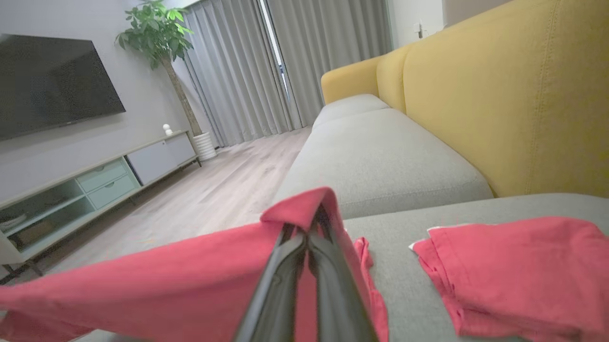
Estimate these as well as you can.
Say how far the potted plant located at (161,33) is from the yellow backrest located at (505,95).
a) 3.50 metres b) 2.19 metres
a
Say how far the spot at (329,69) is from the TV stand located at (94,181).
a) 12.47 metres b) 6.09 metres c) 25.55 metres d) 2.97 metres
d
Say how far the spot at (69,147) is from the spot at (300,84).
a) 4.80 metres b) 8.42 metres c) 2.74 metres
c
Say how far the spot at (201,45) is from the spot at (496,30).
a) 1.13 metres b) 2.11 metres c) 3.95 metres d) 0.60 metres
c
Say how far the spot at (142,91) is from the spot at (152,128).
a) 0.44 metres b) 0.31 metres c) 0.62 metres d) 0.87 metres
a
Depth of the TV stand located at (94,181) from the viewer?
a) 1.82 metres b) 1.08 metres
a
Relative to the camera, is the yellow backrest located at (505,95) nearer than the potted plant located at (161,33)?
a) Yes b) No
a
What depth does the camera see the spot at (69,147) at?
a) 1.27 metres b) 3.02 metres c) 4.66 metres d) 1.95 metres
d
